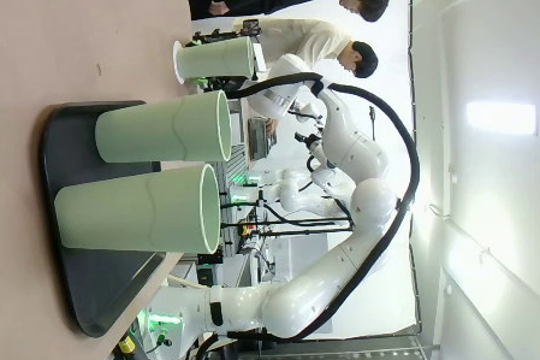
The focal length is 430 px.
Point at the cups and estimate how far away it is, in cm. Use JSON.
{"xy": [141, 206], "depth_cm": 38.4}
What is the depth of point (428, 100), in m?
3.754
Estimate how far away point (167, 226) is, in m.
0.384
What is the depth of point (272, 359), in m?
4.952
